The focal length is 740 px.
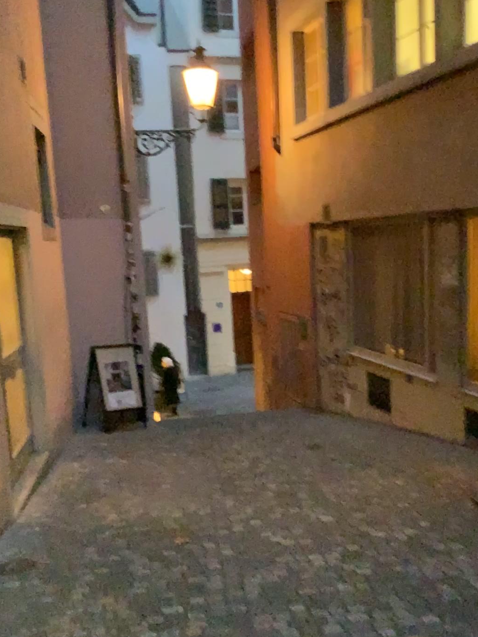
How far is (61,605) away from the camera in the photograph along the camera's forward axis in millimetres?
3505

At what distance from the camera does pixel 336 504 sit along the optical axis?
485 cm

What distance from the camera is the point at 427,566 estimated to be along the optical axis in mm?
3752

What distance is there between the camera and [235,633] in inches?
122
